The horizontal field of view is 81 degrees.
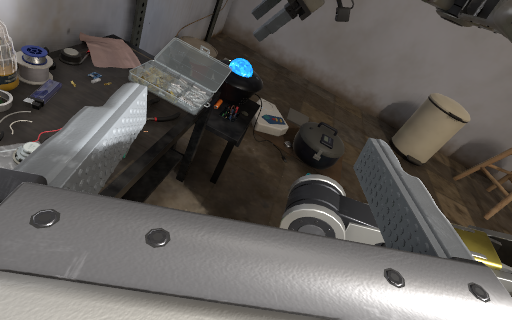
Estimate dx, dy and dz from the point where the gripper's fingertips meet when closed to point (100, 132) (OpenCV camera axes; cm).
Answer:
(-5.4, 0.6, -5.0)

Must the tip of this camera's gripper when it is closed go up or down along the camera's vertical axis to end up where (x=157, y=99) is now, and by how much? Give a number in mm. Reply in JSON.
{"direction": "up", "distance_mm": 110}

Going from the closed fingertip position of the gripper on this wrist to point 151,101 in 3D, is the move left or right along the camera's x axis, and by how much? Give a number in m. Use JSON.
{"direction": "left", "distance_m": 0.213}

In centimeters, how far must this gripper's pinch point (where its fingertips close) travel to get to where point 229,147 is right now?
75.3

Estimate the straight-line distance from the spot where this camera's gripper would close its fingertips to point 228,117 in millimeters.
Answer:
807

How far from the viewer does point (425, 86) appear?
1939 millimetres

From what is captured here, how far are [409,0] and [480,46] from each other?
0.499 m

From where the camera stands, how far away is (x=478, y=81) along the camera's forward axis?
1.847 metres

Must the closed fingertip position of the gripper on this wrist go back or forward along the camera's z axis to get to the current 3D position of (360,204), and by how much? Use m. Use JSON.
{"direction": "forward", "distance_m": 0.322}

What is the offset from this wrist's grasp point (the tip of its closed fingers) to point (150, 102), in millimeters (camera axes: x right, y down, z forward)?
(-214, -100, 451)

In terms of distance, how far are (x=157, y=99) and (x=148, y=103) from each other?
28 millimetres

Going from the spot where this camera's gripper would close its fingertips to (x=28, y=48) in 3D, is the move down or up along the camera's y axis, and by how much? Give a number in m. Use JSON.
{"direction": "up", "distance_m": 0.172}

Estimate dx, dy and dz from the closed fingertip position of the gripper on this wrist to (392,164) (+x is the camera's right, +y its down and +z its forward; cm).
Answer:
(6.0, 1.7, -1.8)

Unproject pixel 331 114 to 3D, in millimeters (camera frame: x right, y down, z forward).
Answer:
(464, -279, 1839)

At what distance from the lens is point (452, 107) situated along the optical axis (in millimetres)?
1594

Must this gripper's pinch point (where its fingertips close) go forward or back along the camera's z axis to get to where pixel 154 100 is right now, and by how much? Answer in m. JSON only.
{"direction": "forward", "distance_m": 0.462}

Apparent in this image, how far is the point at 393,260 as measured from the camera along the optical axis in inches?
2.71

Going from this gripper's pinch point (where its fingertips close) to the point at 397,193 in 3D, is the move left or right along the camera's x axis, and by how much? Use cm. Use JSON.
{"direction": "right", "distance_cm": 5.5}

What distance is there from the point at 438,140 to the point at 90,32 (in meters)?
1.727

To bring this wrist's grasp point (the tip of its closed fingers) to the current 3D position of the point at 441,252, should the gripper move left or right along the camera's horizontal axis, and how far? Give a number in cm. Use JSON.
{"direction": "right", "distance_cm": 5.8}
